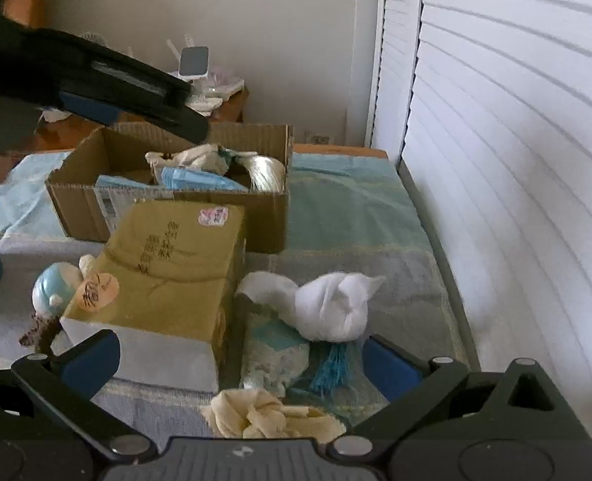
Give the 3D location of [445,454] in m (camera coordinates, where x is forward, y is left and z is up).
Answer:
(0.051, -0.026, -0.034)

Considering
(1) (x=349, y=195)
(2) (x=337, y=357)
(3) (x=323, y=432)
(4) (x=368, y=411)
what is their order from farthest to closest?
(1) (x=349, y=195)
(2) (x=337, y=357)
(4) (x=368, y=411)
(3) (x=323, y=432)

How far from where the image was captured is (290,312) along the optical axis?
0.24m

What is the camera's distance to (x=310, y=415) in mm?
188

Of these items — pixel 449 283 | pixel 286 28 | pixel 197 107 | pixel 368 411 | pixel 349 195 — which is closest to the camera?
pixel 368 411

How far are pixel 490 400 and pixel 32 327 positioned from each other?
0.31 m

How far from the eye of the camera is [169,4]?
2.661ft

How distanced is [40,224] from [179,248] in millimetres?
239

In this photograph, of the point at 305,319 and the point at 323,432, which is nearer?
the point at 323,432

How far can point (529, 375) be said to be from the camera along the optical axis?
7.6 centimetres

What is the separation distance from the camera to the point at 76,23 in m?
0.81

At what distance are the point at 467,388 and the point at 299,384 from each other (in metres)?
0.16

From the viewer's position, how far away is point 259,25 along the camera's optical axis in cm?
85.8

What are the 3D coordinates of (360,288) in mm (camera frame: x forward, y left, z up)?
(234, -41, -29)

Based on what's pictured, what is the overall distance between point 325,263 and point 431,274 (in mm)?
95

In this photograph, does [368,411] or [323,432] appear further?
[368,411]

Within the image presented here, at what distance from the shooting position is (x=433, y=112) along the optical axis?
405 mm

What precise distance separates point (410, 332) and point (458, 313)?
0.07 metres

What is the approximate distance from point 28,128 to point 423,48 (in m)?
0.44

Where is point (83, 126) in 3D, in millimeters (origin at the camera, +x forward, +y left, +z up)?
(729, 469, 262)

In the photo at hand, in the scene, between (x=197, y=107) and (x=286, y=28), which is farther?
(x=286, y=28)

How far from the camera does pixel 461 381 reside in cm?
7.7

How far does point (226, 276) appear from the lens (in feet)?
0.75
